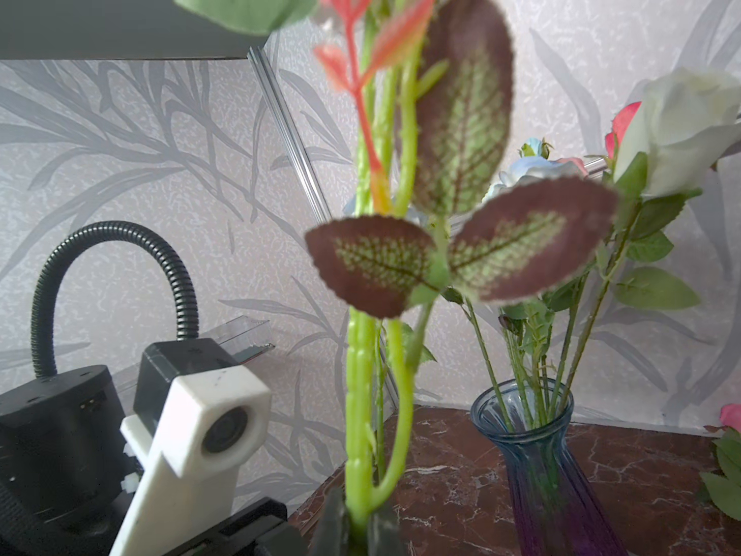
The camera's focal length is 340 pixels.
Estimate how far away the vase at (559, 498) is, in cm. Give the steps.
Physical size ≈ 8.4 cm
Edges: (513, 515), (591, 487)
Size in pixels = √((591 − 513)² + (515 − 487)²) = 83 px
Depth = focal length × physical size / size in pixels = 340 × 8.4 / 83 = 34.4 cm
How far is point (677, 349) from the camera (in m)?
0.511
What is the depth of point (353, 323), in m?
0.084
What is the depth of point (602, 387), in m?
0.606
